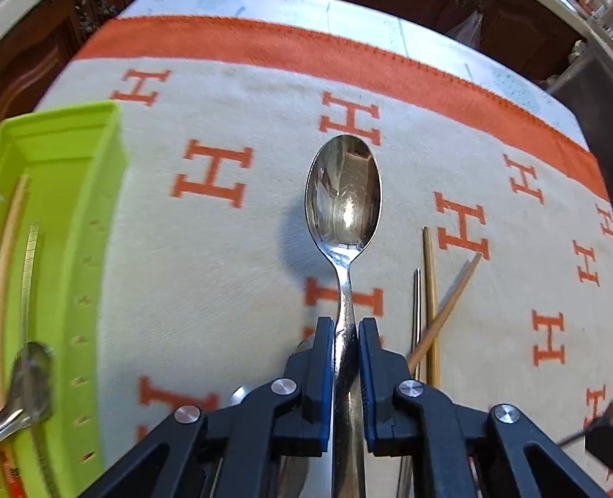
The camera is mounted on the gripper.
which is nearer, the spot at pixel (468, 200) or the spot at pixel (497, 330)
spot at pixel (497, 330)
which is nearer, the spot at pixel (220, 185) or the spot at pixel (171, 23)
spot at pixel (220, 185)
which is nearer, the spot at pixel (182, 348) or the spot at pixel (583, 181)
spot at pixel (182, 348)
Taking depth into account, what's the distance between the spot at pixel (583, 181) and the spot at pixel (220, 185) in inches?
16.0
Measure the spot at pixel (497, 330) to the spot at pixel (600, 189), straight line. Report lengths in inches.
12.1
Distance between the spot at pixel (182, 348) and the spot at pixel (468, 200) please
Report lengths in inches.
8.6
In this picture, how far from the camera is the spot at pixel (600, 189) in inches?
10.7
